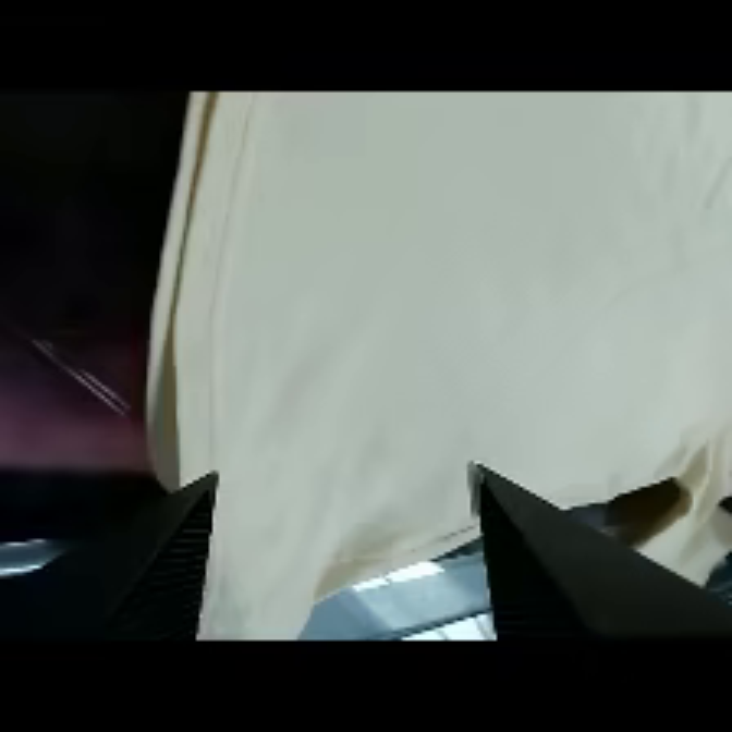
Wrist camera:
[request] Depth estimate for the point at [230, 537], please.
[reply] Somewhere near 28.6 cm.
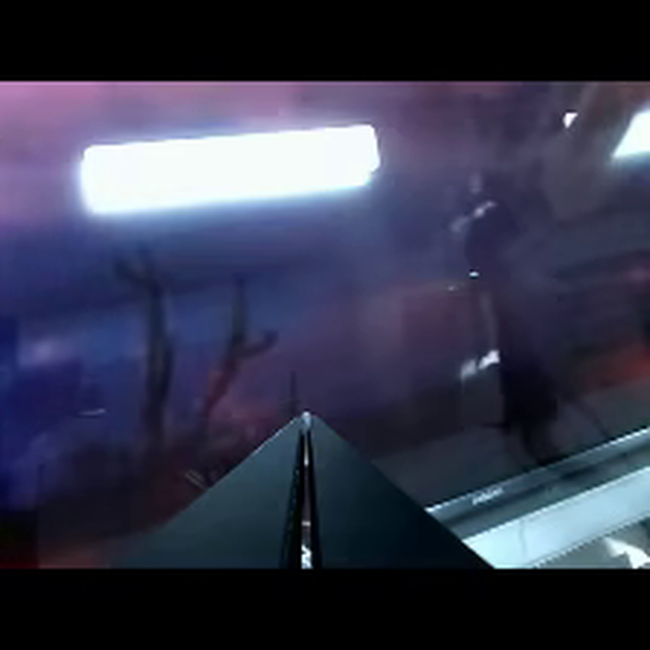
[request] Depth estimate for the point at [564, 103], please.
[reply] Somewhere near 53.0 cm.
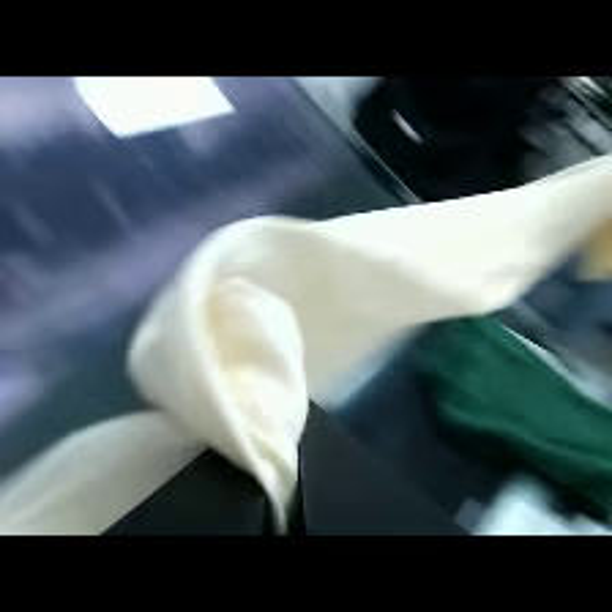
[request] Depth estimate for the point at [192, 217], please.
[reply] Somewhere near 88.6 cm.
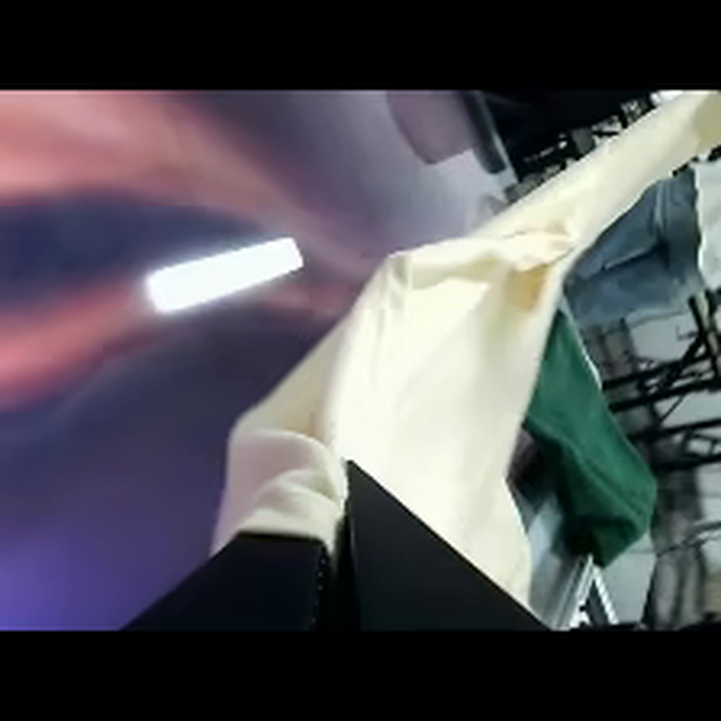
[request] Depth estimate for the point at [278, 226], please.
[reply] Somewhere near 61.3 cm.
